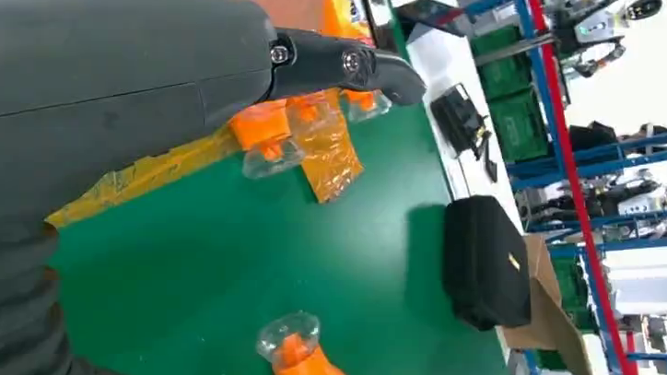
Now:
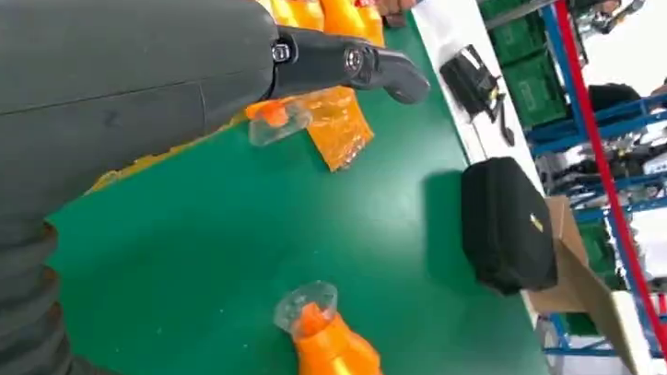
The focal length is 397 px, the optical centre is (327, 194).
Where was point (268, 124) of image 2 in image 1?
[263, 158]
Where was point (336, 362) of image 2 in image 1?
out of view
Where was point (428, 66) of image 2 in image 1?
[419, 103]
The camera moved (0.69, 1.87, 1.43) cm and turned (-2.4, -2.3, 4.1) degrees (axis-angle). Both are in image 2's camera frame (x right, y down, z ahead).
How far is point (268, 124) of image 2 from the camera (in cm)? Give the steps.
In image 1: (263, 158)
Lens distortion: small
Without the rotation = (263, 158) rotated by (2.4, 2.3, -4.1) degrees = (276, 146)
Parallax in y = 146 - 124 = 22 px
Pixels from centre = 146 - 194 = -48 px
Depth = (focal length × move down - pixels from centre × move ahead) / parallax = (397 × 1.87 - (-48) × 1.43) / 22 = (742.39 - (-68.64)) / 22 = 811.03 / 22 = 36.9 cm
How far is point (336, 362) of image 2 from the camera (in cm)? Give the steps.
In image 1: out of view, so can't triangulate
Estimated depth ≈ 34.4 cm
